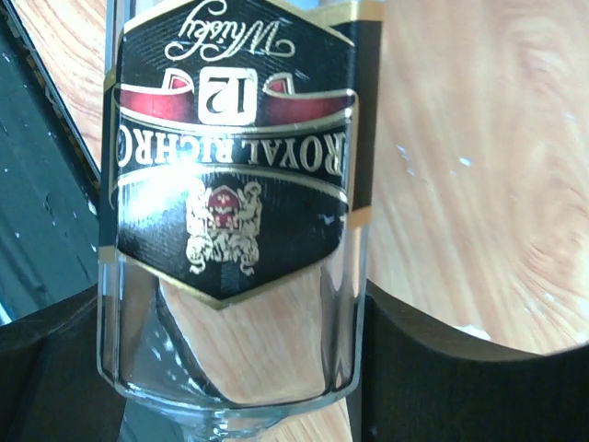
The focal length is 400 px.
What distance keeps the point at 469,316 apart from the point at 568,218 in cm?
5.6

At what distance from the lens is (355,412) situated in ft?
0.346

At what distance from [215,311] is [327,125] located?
0.047 metres

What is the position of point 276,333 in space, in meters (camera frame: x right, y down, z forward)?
(-0.004, 0.025, 0.088)

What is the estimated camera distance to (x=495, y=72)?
0.519 feet

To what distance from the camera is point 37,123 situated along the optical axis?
0.154 metres

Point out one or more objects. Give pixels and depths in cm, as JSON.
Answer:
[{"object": "black whisky label", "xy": [231, 184], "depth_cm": 8.3}]

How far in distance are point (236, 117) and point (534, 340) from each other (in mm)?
171

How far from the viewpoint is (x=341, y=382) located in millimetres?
97

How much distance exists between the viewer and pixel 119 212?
3.33 inches

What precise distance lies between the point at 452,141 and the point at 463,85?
0.021 meters

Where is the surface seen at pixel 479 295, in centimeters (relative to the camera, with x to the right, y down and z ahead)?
(7.9, 3.2, 17.8)

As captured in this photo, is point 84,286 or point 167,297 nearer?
point 167,297

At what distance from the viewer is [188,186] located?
83mm

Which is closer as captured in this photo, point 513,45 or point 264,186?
point 264,186

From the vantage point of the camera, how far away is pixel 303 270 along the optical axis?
8.8cm

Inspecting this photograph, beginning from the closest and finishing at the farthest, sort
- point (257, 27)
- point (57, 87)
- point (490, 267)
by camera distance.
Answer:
point (257, 27), point (57, 87), point (490, 267)

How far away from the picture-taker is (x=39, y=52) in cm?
14.8
